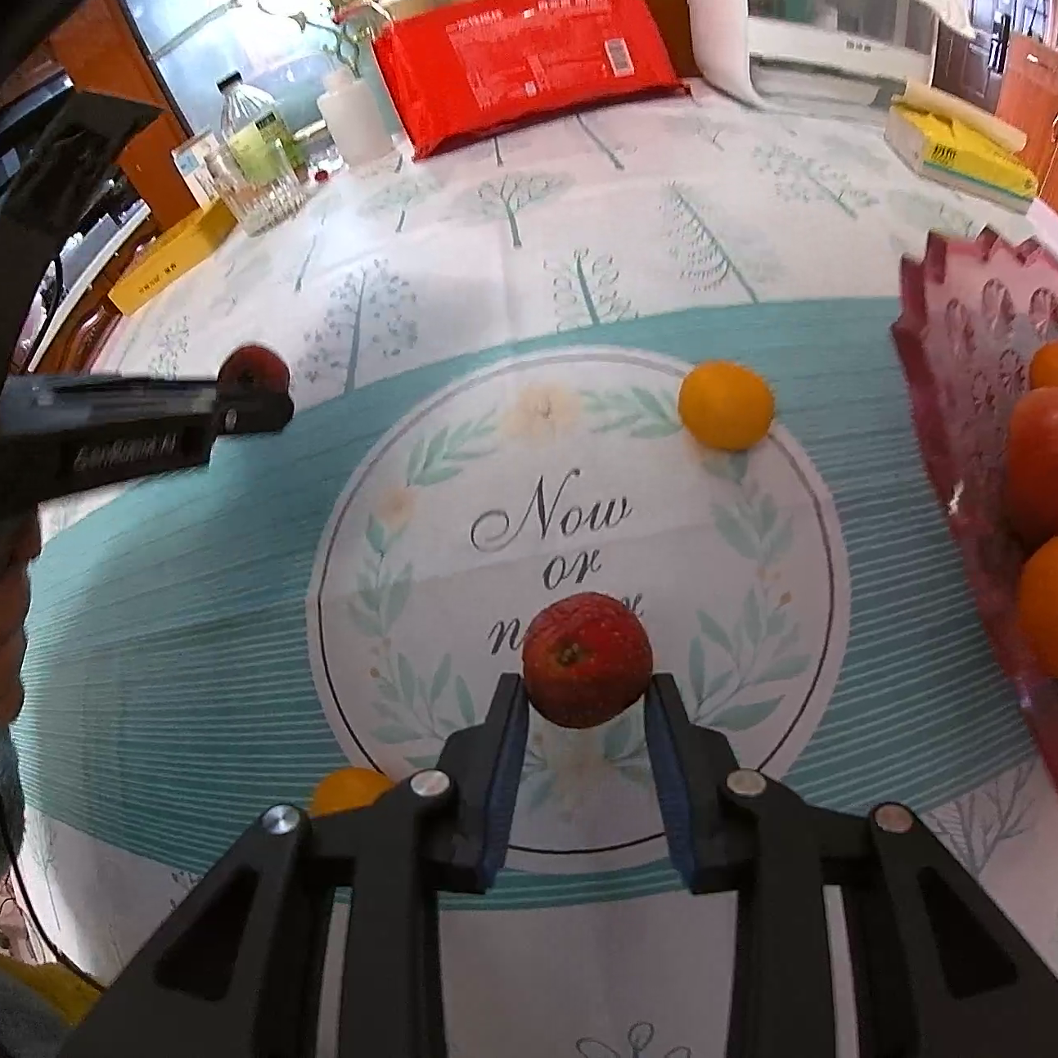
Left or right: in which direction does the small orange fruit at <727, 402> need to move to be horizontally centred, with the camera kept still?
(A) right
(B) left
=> (B) left
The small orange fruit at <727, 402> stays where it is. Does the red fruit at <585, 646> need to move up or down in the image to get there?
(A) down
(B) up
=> (B) up
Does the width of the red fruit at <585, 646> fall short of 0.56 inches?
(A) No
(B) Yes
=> (A) No
